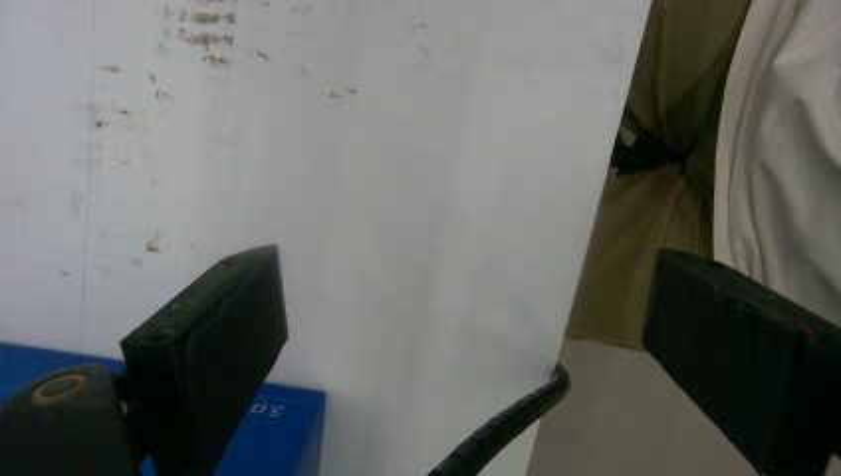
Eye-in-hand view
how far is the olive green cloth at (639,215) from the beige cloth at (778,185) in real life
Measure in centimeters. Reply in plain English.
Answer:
Measured point to point, the beige cloth at (778,185) and the olive green cloth at (639,215) are 9.8 cm apart.
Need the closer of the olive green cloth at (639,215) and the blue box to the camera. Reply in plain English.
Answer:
When the olive green cloth at (639,215) and the blue box are compared by distance to the camera, the closer is the blue box.
